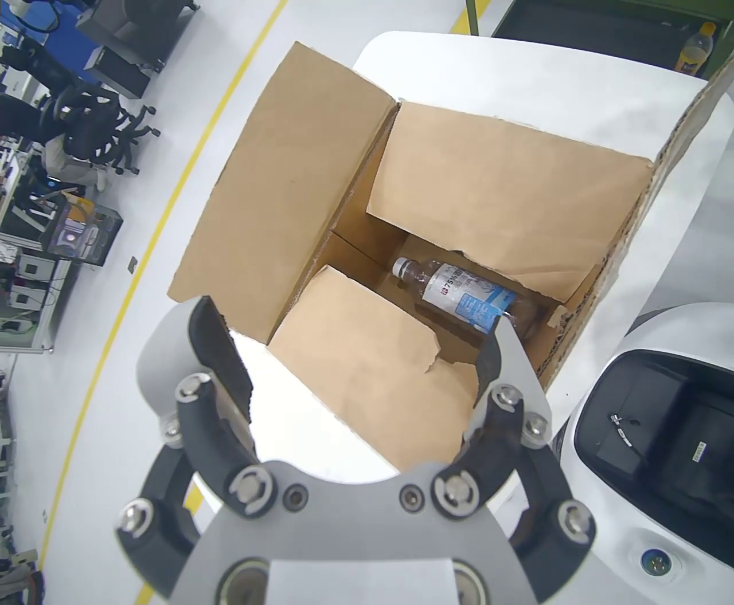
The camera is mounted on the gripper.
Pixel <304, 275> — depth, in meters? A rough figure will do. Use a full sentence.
Pixel <304, 275> sits 0.30 meters from the camera.

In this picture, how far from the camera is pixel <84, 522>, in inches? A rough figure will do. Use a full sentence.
In this image, the depth of pixel <84, 522> is roughly 75 inches.

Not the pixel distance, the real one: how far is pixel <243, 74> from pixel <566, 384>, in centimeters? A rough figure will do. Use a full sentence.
Measured point to point, pixel <243, 74> and pixel <566, 384> are 256 centimeters apart.

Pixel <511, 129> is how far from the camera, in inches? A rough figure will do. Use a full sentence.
Along the camera's viewing axis, pixel <511, 129> is 9 inches out.

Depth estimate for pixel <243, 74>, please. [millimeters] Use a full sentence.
Along the camera's viewing axis, pixel <243, 74> is 1855 millimeters out.

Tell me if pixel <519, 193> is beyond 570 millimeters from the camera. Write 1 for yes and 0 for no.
0

